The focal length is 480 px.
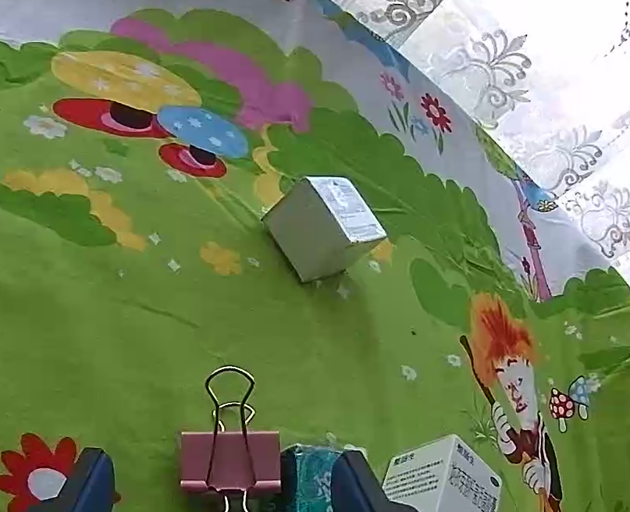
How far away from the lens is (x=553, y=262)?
487 millimetres

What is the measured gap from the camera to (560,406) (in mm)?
398

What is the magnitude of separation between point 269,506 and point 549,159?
0.578 meters

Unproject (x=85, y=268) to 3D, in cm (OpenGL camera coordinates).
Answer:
(-8.4, -0.3, -16.4)

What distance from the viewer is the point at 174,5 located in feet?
0.978

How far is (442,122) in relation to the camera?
17.71 inches

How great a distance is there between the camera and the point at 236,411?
174mm

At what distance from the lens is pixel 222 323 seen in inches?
7.59

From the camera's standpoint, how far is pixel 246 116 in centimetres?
29.2

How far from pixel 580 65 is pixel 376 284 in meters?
0.422

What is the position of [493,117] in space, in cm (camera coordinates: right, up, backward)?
(21.0, 16.3, -51.5)

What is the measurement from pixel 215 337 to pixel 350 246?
7.7 centimetres

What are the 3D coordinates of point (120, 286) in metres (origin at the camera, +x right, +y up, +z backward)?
(-0.073, -0.010, -0.171)

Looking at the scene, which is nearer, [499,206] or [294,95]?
[294,95]

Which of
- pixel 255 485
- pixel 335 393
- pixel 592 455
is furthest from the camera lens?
pixel 592 455

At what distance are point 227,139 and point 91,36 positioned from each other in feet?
0.354

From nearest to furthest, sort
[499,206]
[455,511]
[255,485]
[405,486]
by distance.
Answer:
[255,485], [455,511], [405,486], [499,206]

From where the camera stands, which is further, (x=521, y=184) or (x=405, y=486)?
(x=521, y=184)

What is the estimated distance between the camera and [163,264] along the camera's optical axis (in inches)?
7.51

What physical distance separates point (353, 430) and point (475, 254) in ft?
0.795

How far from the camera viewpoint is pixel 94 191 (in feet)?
0.616

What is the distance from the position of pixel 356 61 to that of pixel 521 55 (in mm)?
214

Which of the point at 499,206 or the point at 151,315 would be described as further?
the point at 499,206
